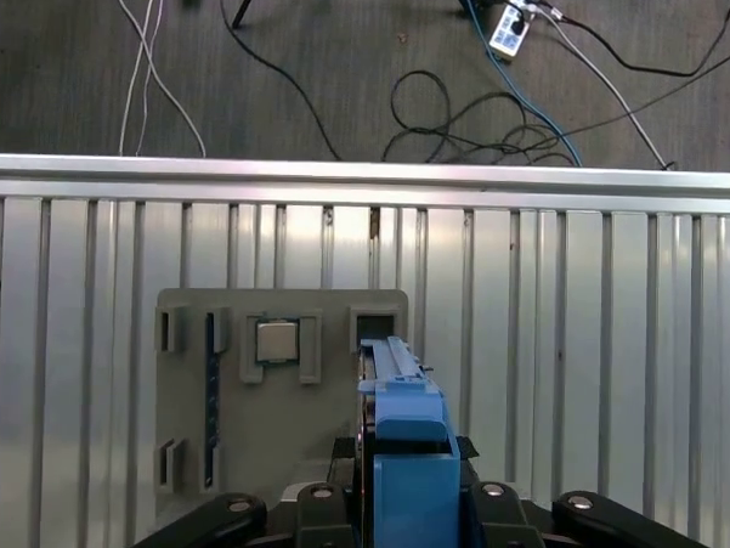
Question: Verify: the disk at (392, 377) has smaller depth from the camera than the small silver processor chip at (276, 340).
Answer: yes

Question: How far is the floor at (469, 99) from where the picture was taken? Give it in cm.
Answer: 126.8

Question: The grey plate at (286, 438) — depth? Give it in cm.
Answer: 39.6

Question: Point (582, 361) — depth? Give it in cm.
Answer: 40.9

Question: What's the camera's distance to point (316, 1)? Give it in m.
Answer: 1.267

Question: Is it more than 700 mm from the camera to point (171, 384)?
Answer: no

